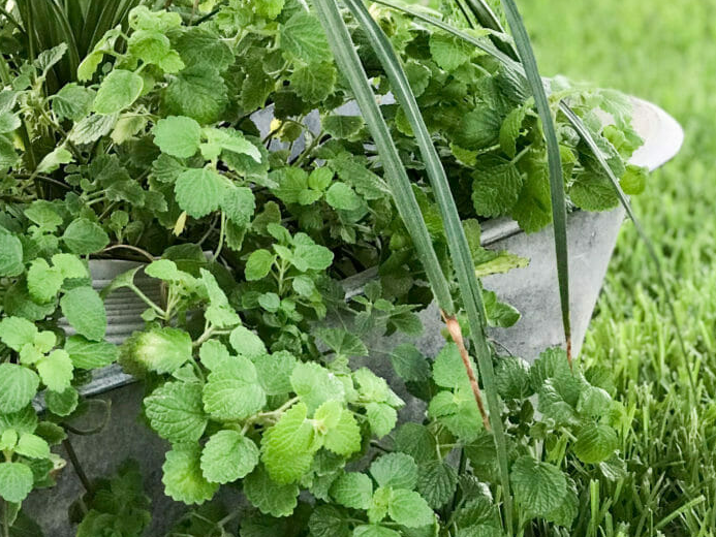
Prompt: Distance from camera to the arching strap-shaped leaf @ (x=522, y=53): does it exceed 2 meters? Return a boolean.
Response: false

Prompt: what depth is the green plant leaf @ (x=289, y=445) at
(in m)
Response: It's 1.191 meters away.

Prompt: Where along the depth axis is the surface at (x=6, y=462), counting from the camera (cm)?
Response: Around 121.9 centimeters.

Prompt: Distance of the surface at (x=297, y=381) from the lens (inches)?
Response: Its depth is about 48.1 inches.

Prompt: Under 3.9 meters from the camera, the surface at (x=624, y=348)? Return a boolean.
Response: true

